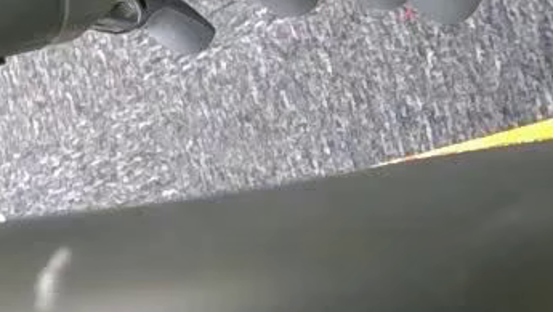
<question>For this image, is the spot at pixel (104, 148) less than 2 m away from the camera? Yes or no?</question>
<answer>yes</answer>
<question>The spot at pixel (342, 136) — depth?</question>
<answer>about 75.1 cm</answer>
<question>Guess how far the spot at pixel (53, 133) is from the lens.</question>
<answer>about 101.5 cm</answer>
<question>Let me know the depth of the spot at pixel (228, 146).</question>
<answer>about 83.9 cm</answer>
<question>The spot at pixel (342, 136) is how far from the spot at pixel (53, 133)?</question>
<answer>about 47.5 cm</answer>
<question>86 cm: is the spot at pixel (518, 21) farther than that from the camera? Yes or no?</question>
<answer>no</answer>
